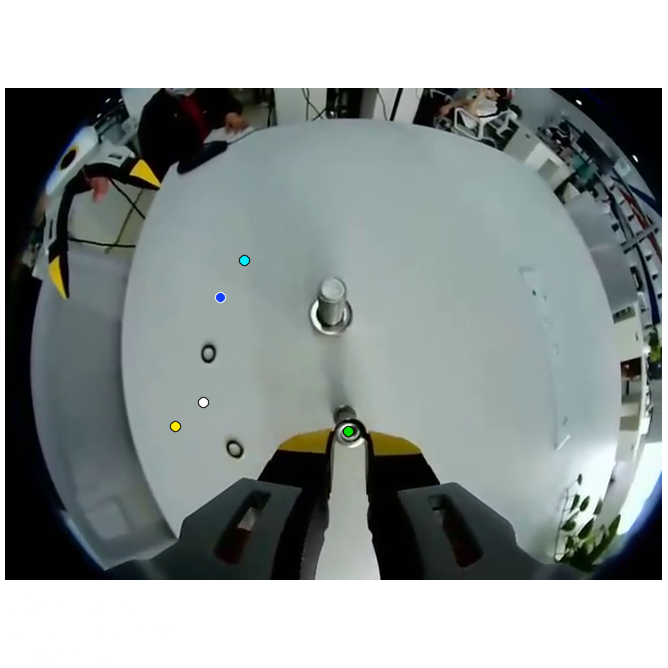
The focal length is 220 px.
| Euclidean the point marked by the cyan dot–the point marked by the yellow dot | 19.3 cm |
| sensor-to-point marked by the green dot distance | 12.0 cm |
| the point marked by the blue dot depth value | 19.6 cm |
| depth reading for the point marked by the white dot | 17.4 cm |
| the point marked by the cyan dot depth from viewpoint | 20.6 cm |
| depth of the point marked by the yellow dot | 16.5 cm |
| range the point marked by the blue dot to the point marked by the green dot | 17.8 cm |
